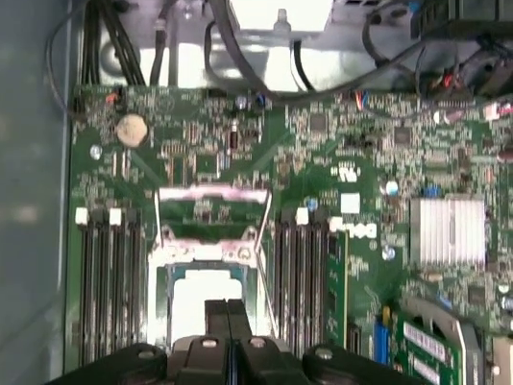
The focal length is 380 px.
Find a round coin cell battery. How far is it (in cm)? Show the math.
Pixel: (131, 128)
Endpoints: (121, 141), (142, 116)
Apparent size = √((142 − 121)² + (141 − 116)²) = 33 px
True size ≈ 2.1 cm
Distance = focal length × true size / apparent size = 380 × 2.1 / 33 = 24.2 cm
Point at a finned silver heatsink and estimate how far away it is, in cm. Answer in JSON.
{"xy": [448, 231], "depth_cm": 24.5}
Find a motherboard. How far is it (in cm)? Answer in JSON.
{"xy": [187, 148], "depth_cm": 25.1}
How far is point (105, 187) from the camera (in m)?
0.247
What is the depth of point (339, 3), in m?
0.261
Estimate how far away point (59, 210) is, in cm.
23.6
